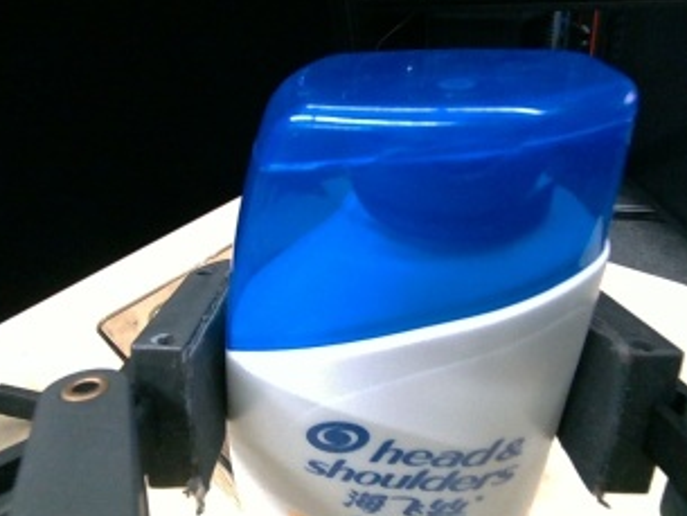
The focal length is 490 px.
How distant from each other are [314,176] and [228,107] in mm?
1152

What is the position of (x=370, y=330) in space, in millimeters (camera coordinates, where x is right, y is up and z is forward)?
(3, -9, 64)

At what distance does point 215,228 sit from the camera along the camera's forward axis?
0.582 metres

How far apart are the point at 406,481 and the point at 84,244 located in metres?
1.096

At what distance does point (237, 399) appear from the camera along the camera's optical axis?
0.078 m

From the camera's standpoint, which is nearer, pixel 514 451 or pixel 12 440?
pixel 514 451

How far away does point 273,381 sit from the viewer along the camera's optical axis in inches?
2.76

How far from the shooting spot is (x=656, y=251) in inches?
58.37

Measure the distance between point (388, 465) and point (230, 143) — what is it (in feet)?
3.819

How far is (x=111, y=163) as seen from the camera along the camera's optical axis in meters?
0.994

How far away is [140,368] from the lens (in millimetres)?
67

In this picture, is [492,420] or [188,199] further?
[188,199]

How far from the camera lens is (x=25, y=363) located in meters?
0.430

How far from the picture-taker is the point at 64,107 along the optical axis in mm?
904

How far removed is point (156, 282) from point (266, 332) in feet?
1.553

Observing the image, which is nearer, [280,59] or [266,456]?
[266,456]

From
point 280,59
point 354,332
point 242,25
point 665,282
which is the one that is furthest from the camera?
point 280,59

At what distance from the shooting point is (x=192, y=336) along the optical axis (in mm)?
71

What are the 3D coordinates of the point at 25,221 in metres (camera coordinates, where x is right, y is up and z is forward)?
(-0.617, 0.070, 0.928)

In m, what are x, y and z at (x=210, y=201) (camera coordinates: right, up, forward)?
(-0.324, 0.137, 1.182)

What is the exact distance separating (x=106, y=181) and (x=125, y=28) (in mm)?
302

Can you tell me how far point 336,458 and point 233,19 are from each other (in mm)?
1159

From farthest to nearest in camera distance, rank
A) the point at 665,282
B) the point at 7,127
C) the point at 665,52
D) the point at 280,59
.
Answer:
the point at 665,52 → the point at 280,59 → the point at 7,127 → the point at 665,282
